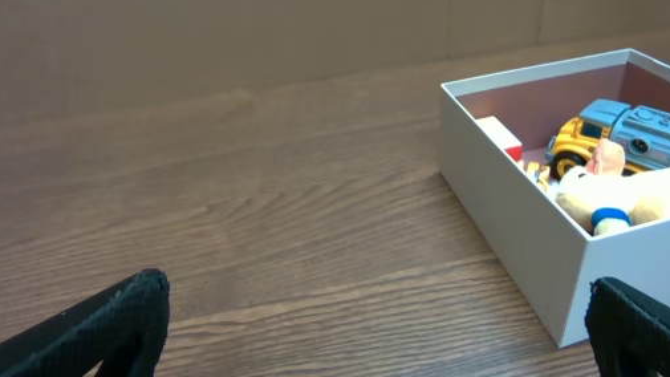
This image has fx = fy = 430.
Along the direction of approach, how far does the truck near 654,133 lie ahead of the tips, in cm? Roughly 22.1 cm
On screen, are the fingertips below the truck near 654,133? Yes
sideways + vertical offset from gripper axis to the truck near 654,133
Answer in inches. Right: 8.1 in; down: 2.5 in
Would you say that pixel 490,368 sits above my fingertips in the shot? No
